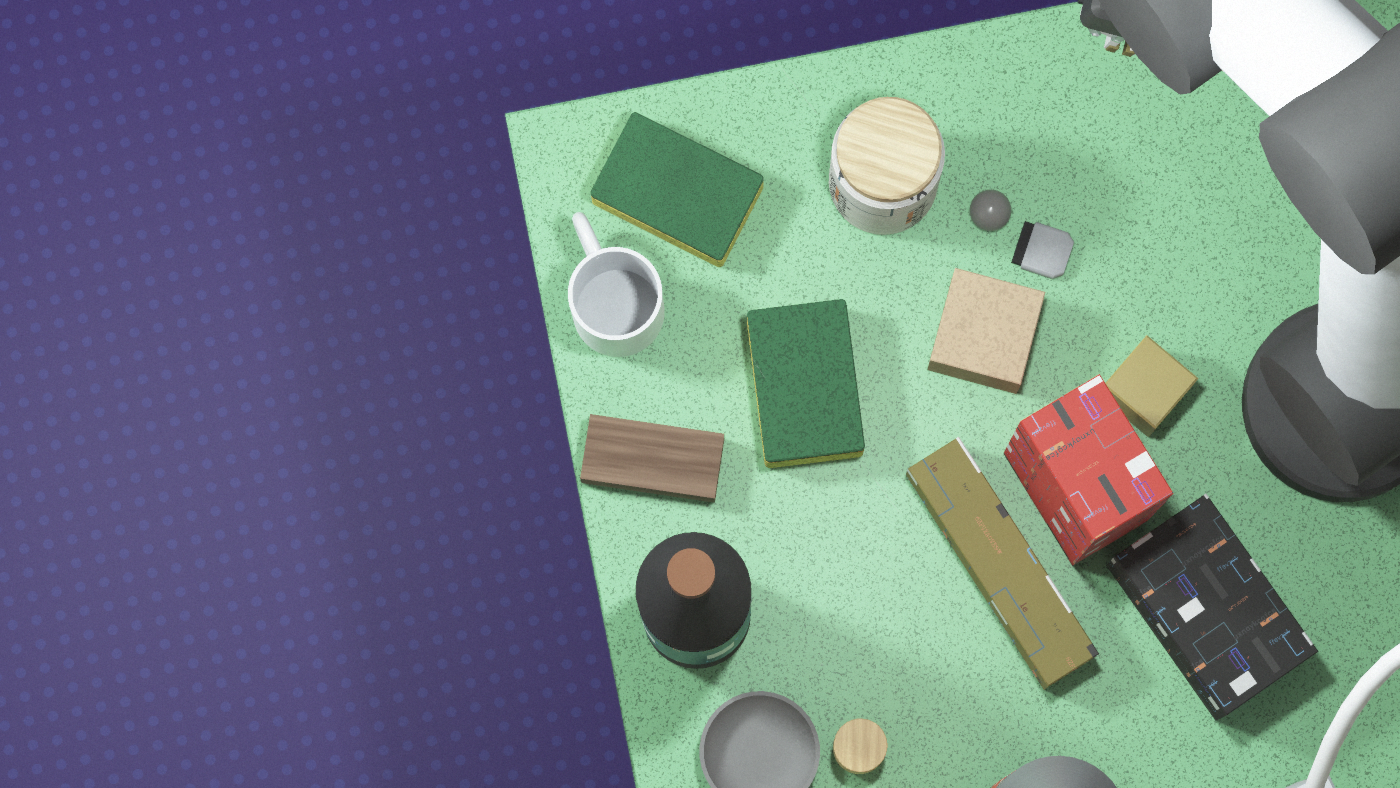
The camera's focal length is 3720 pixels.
Q: quick check: the spot at column 21, row 167 or the sponge at pixel column 677, row 189 closer to cam?
A: sponge at pixel column 677, row 189
Q: quick check: the spot at column 1363, row 142 or the box at pixel column 1001, row 563 closer to cam?
A: spot at column 1363, row 142
Q: quick check: the spot at column 119, row 287 or the bowl at pixel column 759, row 743 closer to cam?
A: bowl at pixel column 759, row 743
